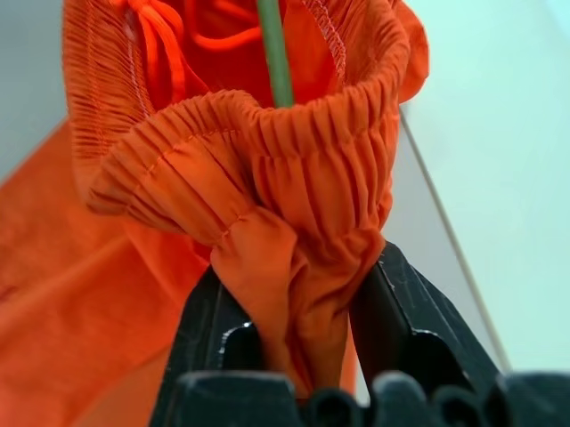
(1) Depth estimate for the surface at x=255, y=325, please. Measure in centimetres.
Solution: 5.9 cm
(2) For this image, is the camera closer to the surface at x=352, y=134 or not, when compared with the surface at x=344, y=73? (Y/N)
Solution: Y
(3) Looking at this photo, what's the depth of the surface at x=240, y=216? Measure in centimetres.
Solution: 6.4 cm
(4) Camera-to-surface at x=199, y=283 range? Measure in centimetres.
Solution: 6.5 cm
(5) Say the depth of the surface at x=350, y=180. Measure in centimetres.
Solution: 6.3 cm
